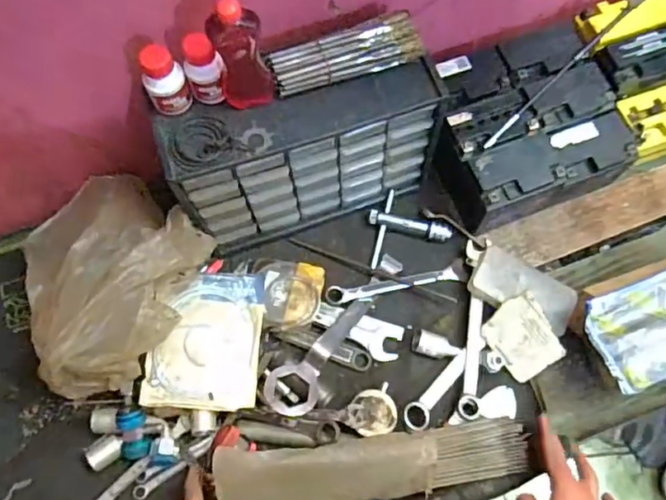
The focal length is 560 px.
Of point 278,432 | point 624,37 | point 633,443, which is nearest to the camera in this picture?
point 278,432

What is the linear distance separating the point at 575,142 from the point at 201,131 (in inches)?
17.65

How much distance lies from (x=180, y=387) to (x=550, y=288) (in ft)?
1.49

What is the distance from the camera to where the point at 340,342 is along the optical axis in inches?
26.58

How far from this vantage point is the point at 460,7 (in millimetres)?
682

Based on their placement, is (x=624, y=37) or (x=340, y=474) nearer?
(x=340, y=474)

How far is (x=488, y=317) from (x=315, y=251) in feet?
0.77

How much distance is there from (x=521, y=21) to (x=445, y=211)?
27.3cm

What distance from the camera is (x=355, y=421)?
0.63 m

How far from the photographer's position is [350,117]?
1.902 ft

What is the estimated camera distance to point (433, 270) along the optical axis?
2.340 feet

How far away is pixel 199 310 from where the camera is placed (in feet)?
2.16

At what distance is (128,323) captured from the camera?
0.57 m

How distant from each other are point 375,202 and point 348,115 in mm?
180

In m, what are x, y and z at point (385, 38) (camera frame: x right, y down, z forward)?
(0.054, -0.215, 0.564)

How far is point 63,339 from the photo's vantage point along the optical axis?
1.755 feet

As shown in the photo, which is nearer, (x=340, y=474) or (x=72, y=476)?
(x=340, y=474)

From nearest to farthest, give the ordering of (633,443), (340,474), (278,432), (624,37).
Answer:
(340,474) → (278,432) → (624,37) → (633,443)

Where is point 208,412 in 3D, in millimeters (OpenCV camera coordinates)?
(-140, 183, 629)

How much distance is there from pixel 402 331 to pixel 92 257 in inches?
14.66

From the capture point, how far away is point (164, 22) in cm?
56.2

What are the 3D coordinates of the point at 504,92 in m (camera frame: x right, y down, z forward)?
(0.218, -0.200, 0.699)

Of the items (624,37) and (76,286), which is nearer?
(76,286)
